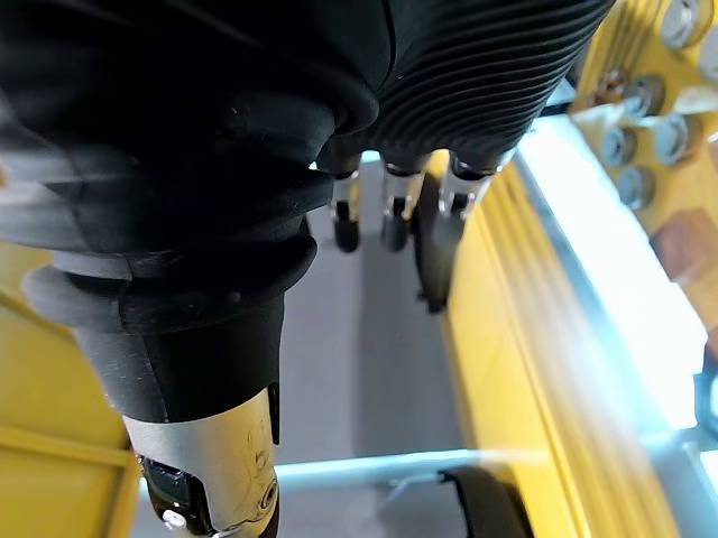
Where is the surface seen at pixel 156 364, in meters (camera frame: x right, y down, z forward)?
(-0.038, 0.016, 0.068)

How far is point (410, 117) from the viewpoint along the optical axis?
0.318ft

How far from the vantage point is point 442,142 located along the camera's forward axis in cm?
11.2

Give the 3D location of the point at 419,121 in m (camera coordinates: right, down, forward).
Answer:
(0.020, -0.048, 0.100)

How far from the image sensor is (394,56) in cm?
6.4

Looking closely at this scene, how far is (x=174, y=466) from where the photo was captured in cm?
8.7

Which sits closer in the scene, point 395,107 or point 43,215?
point 43,215

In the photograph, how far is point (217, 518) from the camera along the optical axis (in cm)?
9.7

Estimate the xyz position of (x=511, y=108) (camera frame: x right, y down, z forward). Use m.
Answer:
(0.045, -0.050, 0.096)

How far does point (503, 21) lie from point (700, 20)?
75.2 cm

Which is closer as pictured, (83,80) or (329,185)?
(83,80)

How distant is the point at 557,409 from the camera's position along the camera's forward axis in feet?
0.671

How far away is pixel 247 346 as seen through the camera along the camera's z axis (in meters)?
0.073

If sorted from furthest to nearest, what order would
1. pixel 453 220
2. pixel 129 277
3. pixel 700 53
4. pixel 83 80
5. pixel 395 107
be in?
pixel 700 53
pixel 453 220
pixel 395 107
pixel 129 277
pixel 83 80

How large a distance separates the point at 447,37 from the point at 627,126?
0.867 m

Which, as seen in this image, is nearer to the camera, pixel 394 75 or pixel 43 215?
pixel 43 215

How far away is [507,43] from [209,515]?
0.140 meters

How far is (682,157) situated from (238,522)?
2.614ft

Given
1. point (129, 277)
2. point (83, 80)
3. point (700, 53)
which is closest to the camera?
point (83, 80)

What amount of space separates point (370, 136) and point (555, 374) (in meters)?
0.190

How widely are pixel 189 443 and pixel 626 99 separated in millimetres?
929

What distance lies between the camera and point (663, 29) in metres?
0.556

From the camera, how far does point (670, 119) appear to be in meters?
0.570
